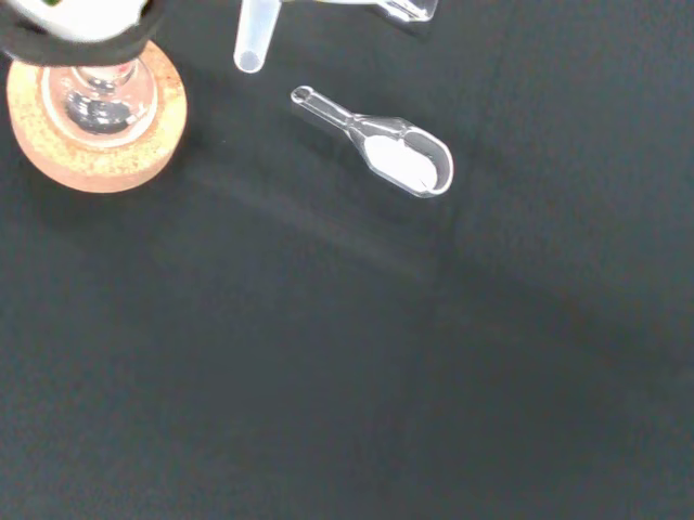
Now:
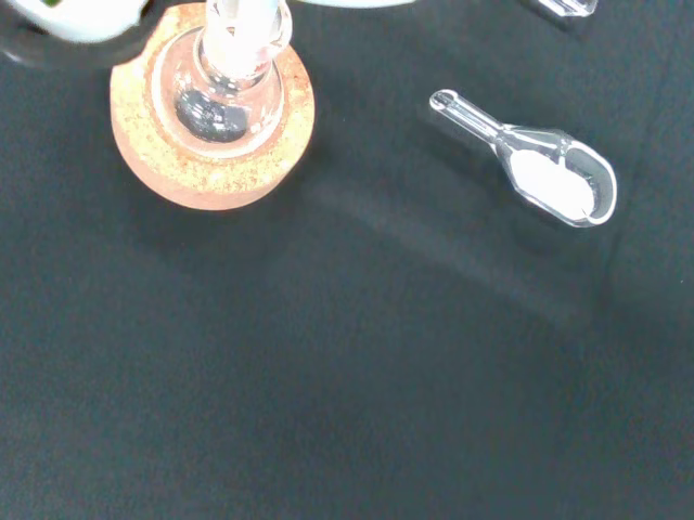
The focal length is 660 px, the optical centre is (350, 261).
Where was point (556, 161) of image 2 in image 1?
[399, 143]
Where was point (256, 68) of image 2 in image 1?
[127, 72]
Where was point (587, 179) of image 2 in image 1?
[429, 158]
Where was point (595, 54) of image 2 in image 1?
[436, 54]
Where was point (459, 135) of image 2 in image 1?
[320, 125]
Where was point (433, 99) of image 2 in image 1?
[293, 94]
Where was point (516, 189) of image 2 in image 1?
[371, 167]
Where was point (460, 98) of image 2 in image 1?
[315, 92]
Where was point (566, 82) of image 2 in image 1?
[412, 78]
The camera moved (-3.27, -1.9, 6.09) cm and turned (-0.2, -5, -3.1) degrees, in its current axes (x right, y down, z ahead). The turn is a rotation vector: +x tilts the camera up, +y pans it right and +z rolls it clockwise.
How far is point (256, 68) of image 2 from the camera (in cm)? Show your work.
Match in image 1: (127, 72)
Lens distortion: small
With the camera's turn undone = (127, 72) rotated by (0.2, 5, 3.1) degrees = (200, 64)
Shift in x = 200 − 256 = -56 px
Pixels from centre = 200 − 350 = -150 px
Depth = (focal length × move right − pixels from centre × move ahead) ÷ shift = (660 × (-3.27) − (-150) × 6.09) ÷ (-56) = (-2158.2 − (-913.5)) ÷ (-56) = -1244.7 ÷ (-56) = 22.2 cm
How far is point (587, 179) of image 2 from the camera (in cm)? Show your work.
Match in image 1: (429, 158)
Lens distortion: small
With the camera's turn undone = (429, 158) rotated by (0.2, 5, 3.1) degrees = (494, 160)
Shift in x = 494 − 587 = -93 px
Pixels from centre = 494 − 350 = 144 px
Depth = (focal length × move right − pixels from centre × move ahead) ÷ shift = (660 × (-3.27) − 144 × 6.09) ÷ (-93) = (-2158.2 − 876.96) ÷ (-93) = -3035.16 ÷ (-93) = 32.6 cm
